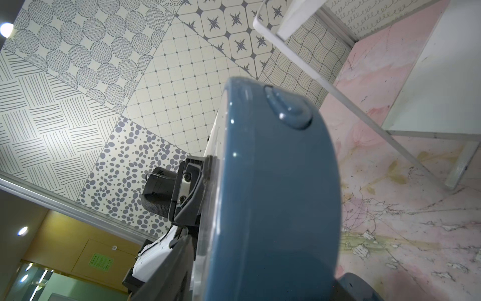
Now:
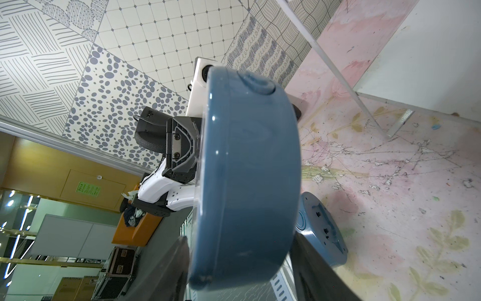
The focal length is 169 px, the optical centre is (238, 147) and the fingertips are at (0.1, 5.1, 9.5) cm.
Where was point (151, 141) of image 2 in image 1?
[157, 203]
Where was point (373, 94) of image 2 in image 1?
[411, 130]
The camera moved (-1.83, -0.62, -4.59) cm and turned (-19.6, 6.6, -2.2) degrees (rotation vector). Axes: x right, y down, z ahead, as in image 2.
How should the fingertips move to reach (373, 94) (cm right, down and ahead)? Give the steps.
Match in image 1: (411, 130)
Lens distortion: small
Without the rotation = (411, 130) rotated by (19.6, -6.6, 2.2) degrees = (389, 79)
Shift in x = 389 - 373 = 16 px
Pixels from centre = 389 - 238 = 151 px
Depth = (focal length × move right - pixels from centre × move ahead) / shift = (169 × (-1.83) - 151 × (-4.59)) / 16 = (-309.27 - (-693.09)) / 16 = 383.82 / 16 = 24.0 cm
Right of the camera ≈ 19.3 cm
Down from the camera ≈ -7.0 cm
Offset = (right, down, depth) - fingertips = (19.3, -7.0, 24.0) - (0.1, 5.1, 9.5) = (19.2, -12.1, 14.5) cm
If I closed now, would that point be between the fingertips? no
